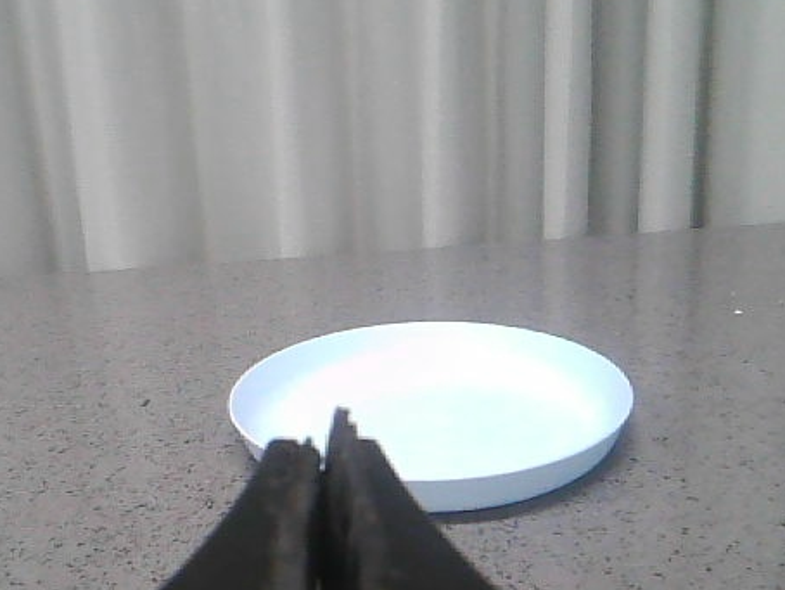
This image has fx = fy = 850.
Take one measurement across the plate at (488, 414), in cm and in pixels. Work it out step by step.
Real size ≈ 17.3 cm
Edge pixels: (230, 416), (626, 416)
Size in pixels = 626 − 230 = 396 px
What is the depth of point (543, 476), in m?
0.33
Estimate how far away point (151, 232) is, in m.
0.75
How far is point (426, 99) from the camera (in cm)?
72.5
